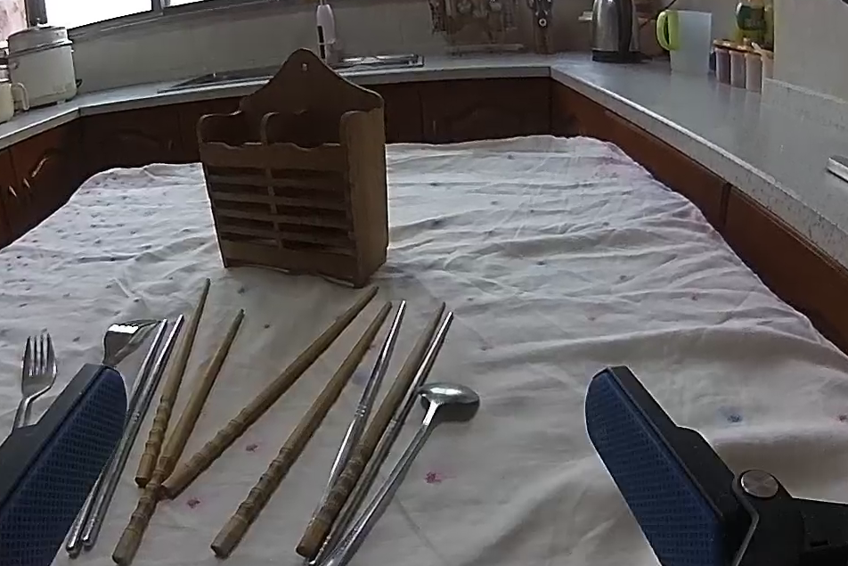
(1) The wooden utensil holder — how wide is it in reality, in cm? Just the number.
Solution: 16.1
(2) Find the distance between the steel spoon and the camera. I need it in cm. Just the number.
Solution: 23.4
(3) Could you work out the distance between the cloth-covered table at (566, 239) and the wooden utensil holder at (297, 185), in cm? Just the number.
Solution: 24.6
